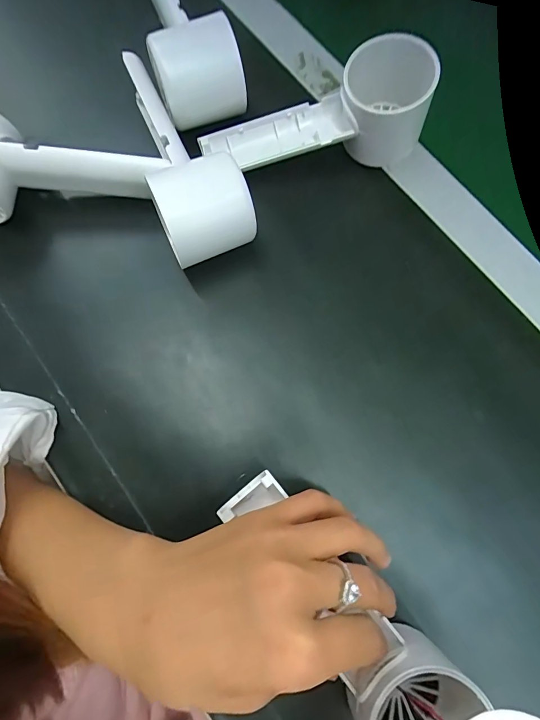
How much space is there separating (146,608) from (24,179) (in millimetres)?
253

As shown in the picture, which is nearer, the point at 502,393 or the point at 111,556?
the point at 111,556

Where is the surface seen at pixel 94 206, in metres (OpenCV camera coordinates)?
(-0.124, -0.108, 0.277)

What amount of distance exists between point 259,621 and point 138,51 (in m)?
0.33

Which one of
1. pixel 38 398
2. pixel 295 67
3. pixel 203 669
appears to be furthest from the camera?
pixel 295 67

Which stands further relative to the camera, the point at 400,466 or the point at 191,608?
the point at 400,466

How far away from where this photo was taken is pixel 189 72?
9.51 inches

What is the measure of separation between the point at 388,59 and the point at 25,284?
0.919 ft

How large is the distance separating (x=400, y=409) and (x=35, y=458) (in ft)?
0.75

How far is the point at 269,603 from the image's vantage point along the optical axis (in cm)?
14.4

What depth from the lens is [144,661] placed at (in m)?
0.15

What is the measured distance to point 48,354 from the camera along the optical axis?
0.29m

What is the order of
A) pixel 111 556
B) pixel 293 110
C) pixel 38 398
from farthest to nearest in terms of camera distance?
pixel 293 110 → pixel 38 398 → pixel 111 556

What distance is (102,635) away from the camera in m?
0.16

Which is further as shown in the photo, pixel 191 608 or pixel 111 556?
pixel 111 556

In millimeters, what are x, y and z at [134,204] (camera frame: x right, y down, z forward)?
(-94, -108, 272)

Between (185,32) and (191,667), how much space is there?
1.077 ft

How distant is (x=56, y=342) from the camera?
292mm

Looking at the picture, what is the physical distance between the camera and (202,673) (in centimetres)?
14.4

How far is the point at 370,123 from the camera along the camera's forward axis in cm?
24.6

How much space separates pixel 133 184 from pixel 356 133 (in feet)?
0.49

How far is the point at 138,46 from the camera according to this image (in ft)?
0.83

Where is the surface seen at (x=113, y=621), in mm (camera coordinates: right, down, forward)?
(-63, 106, 160)
